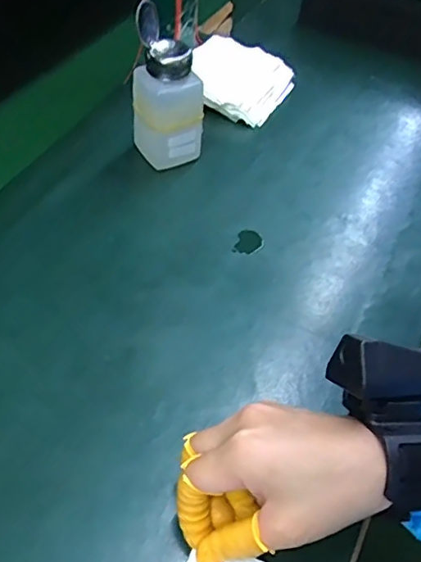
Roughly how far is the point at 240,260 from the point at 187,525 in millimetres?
241

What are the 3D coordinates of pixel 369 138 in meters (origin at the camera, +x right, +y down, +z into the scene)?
(0.166, -0.146, 0.595)

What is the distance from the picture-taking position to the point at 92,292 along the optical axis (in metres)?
0.431

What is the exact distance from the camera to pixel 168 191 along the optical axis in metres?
0.525

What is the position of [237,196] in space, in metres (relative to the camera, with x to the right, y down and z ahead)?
(0.026, -0.078, 0.525)

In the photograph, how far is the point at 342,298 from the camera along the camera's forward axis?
447mm

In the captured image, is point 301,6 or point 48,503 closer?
point 48,503

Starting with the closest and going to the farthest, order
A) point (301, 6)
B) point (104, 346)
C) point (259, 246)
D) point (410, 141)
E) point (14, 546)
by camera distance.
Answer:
1. point (14, 546)
2. point (104, 346)
3. point (259, 246)
4. point (410, 141)
5. point (301, 6)

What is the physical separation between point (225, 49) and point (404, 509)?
1.770 ft

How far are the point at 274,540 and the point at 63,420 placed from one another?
16.3 cm

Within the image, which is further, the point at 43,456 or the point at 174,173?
the point at 174,173

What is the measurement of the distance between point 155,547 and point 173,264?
231 millimetres

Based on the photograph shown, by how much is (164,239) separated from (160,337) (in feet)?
0.354

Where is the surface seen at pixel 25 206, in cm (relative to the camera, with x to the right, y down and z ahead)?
(-16.4, -6.5, 49.1)

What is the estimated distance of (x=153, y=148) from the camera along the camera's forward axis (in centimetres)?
52.7

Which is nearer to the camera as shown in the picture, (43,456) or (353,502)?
(353,502)

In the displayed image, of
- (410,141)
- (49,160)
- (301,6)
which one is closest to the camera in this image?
(49,160)

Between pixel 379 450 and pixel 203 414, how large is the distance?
0.446 ft

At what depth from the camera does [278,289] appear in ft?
1.485

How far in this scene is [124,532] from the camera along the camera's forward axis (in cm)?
30.9

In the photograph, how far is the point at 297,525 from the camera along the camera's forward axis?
26.1 centimetres

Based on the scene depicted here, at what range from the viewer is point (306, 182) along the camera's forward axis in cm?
54.0

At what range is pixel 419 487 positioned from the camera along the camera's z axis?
26.4cm
